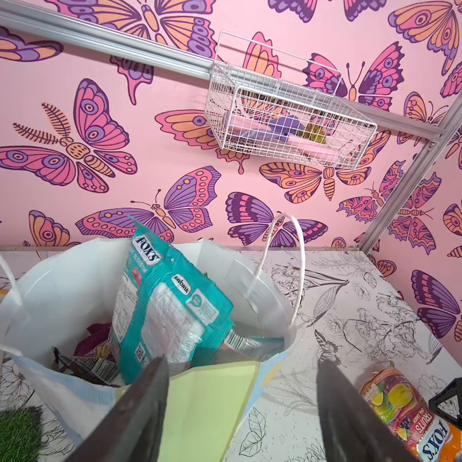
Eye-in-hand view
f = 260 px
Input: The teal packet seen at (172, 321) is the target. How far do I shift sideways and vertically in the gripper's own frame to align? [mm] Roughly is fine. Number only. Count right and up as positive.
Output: (-52, -67)
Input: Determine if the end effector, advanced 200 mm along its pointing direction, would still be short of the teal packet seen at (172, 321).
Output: no
